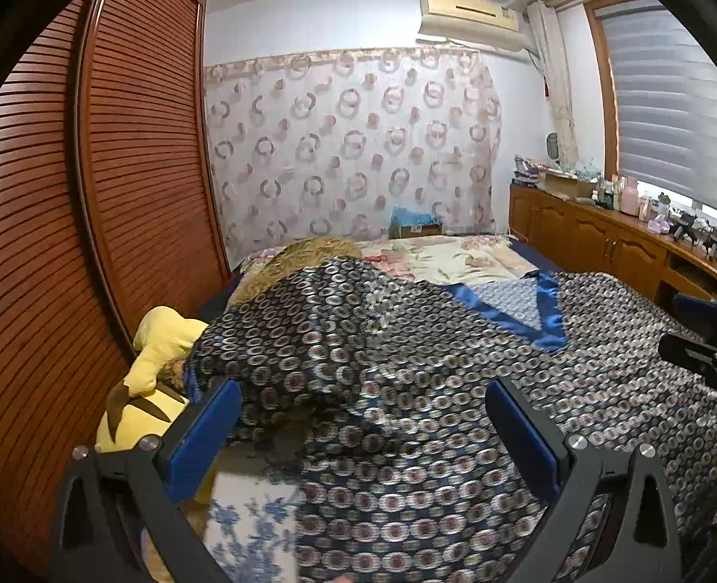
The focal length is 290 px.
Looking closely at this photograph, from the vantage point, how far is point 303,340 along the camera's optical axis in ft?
0.734

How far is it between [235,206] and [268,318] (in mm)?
2004

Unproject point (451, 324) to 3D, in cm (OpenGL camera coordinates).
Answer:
(11.1, -4.0, -33.5)

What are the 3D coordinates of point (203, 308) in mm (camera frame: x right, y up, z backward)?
(-534, -56, -907)

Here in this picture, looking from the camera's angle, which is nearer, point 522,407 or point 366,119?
point 522,407

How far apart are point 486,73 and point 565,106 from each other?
65.7cm

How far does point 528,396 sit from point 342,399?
17.1cm

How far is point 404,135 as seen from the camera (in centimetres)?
187.1

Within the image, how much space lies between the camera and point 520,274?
42.27 inches

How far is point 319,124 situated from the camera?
178.9 centimetres

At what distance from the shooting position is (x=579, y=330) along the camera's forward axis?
0.960 feet

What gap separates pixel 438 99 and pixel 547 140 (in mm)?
1051

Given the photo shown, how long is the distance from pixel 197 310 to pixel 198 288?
0.301 ft

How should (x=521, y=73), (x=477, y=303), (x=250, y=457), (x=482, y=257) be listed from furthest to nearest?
(x=521, y=73)
(x=482, y=257)
(x=477, y=303)
(x=250, y=457)

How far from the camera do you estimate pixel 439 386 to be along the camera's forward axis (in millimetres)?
252

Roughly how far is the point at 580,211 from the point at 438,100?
1252 millimetres

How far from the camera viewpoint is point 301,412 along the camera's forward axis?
0.615ft

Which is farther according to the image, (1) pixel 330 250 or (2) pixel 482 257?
(2) pixel 482 257

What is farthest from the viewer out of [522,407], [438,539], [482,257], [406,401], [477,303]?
[482,257]

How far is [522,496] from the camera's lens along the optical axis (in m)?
0.145

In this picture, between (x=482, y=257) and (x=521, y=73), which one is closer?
(x=482, y=257)

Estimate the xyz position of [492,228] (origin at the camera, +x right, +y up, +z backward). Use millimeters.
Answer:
(1093, 520, -2178)

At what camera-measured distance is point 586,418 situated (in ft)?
0.599
